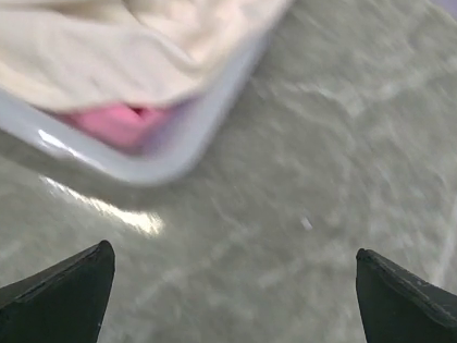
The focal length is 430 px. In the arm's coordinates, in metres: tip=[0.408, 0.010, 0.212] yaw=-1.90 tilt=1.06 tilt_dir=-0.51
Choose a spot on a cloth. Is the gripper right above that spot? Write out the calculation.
Cloth: at (71, 24)
Spot straight below the gripper: (167, 263)
Offset right in the image ≈ -0.070 m
Offset up in the image ≈ 0.123 m
Image right, in the arm's axes = (cos(yaw), sin(yaw)) = (cos(-1.90), sin(-1.90)) = (-0.323, -0.946)
Image up, in the arm's axes = (-sin(yaw), cos(yaw)) = (0.946, -0.323)
Move = offset right · image right + offset up · image up = -0.070 · (-0.323, -0.946) + 0.123 · (0.946, -0.323) = (0.139, 0.026) m
Target = tip + move = (0.408, 0.010) + (0.139, 0.026) = (0.547, 0.036) m
Length of the move = √(0.139² + 0.026²) = 0.141 m
Lined up (within 0.02 m)? 0.141 ≥ 0.02, so no
